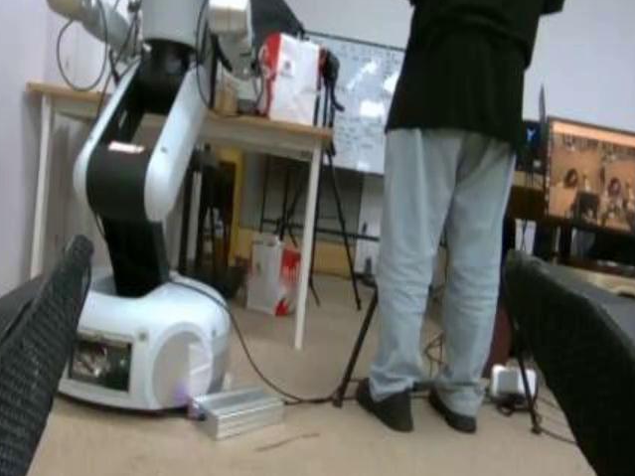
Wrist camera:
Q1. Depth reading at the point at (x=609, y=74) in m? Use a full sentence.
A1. Looking through the camera, the point at (x=609, y=74) is about 4.34 meters away.

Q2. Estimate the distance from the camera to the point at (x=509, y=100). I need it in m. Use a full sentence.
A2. The distance between the lens and the point at (x=509, y=100) is 1.28 meters.

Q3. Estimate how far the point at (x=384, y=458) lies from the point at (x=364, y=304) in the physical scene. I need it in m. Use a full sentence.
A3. Between the point at (x=364, y=304) and the point at (x=384, y=458), the distance is 1.76 meters.

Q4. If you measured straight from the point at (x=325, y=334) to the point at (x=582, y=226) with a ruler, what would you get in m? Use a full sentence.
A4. As the crow flies, the point at (x=325, y=334) to the point at (x=582, y=226) is 1.02 meters.

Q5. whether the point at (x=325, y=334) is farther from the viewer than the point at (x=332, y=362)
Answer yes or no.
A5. Yes

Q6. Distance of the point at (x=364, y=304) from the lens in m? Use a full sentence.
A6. The range from the camera to the point at (x=364, y=304) is 2.91 meters.

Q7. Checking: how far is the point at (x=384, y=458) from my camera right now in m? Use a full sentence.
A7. The depth of the point at (x=384, y=458) is 1.16 meters.

